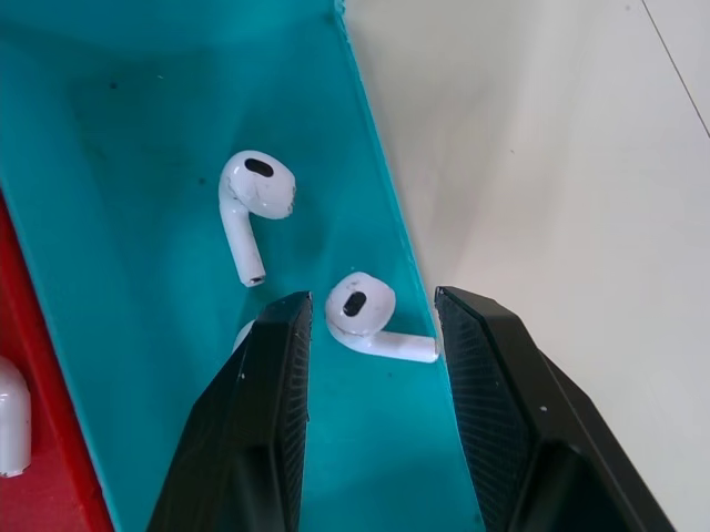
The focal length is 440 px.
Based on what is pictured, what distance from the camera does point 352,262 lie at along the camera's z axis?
0.145m

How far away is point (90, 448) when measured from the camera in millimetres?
107

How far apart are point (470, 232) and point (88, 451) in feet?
0.426

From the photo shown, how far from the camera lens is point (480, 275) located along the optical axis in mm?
150

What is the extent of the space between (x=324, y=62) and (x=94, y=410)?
12.1cm

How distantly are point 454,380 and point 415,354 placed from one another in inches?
1.78

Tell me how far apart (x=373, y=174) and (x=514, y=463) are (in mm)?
104

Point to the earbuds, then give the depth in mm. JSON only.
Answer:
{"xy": [357, 306], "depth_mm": 122}

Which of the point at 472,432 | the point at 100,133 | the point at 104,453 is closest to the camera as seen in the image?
the point at 472,432

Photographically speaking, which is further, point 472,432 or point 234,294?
point 234,294

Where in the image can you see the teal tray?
[132,100]

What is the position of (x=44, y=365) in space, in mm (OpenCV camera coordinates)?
(-79, 26, 111)

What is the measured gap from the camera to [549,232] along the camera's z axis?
0.153m

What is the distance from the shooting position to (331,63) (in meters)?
0.140

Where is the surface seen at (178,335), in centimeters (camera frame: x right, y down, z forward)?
(-5.6, 2.3, 14.1)

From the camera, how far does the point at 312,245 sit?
0.146 m

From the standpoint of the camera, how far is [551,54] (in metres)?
0.151

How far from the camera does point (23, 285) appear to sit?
0.108 m
